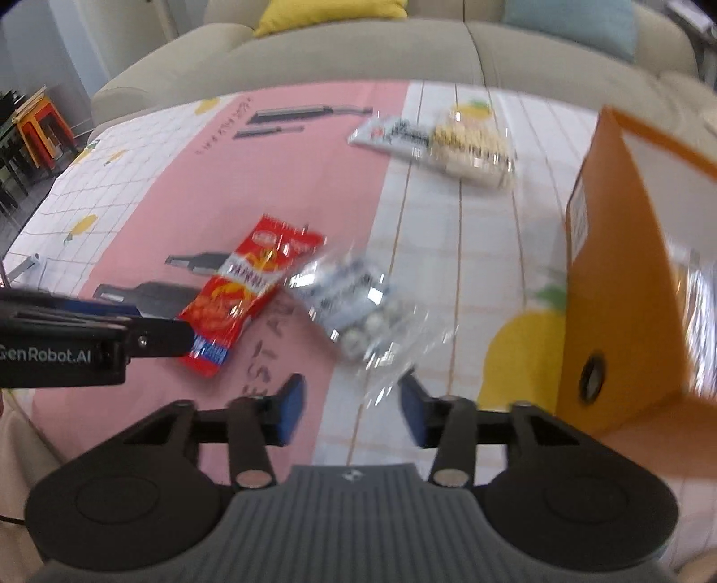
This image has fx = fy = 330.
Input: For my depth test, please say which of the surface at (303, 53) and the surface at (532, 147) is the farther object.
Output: the surface at (303, 53)
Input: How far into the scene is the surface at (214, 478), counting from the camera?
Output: 7 inches
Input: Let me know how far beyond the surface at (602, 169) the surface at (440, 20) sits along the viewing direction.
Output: 20 inches
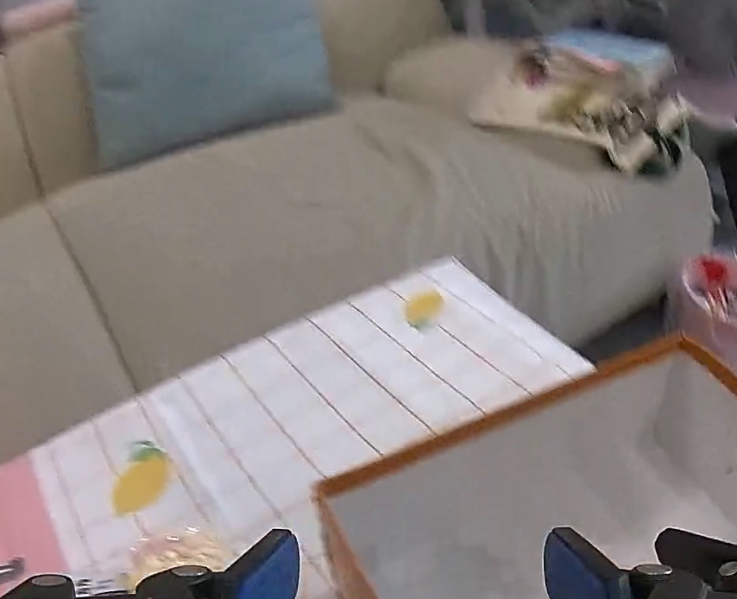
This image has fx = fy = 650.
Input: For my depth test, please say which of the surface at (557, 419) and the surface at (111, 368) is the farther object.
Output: the surface at (111, 368)
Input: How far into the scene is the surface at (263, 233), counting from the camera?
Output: 32 inches
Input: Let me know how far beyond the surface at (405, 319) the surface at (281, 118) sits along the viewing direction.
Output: 18 inches
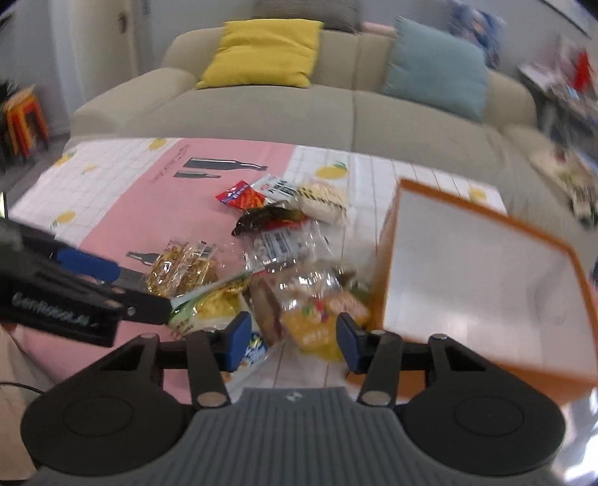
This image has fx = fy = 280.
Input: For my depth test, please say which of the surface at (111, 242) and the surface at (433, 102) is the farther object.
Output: the surface at (433, 102)
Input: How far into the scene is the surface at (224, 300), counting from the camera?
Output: 10 inches
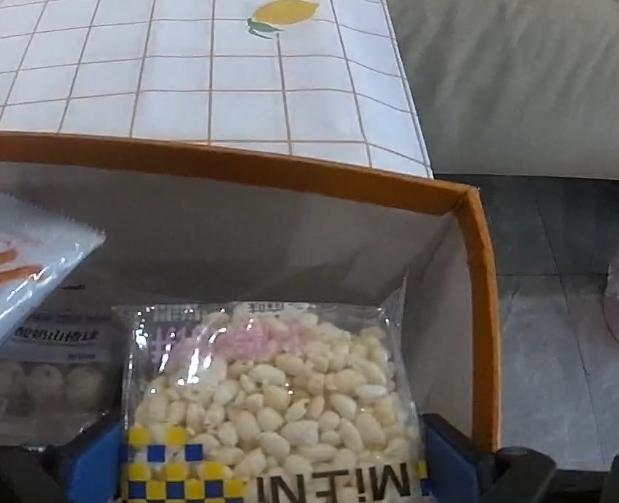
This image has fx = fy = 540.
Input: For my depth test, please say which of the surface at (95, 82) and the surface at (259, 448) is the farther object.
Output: the surface at (95, 82)
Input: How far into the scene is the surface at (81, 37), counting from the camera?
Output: 15 inches
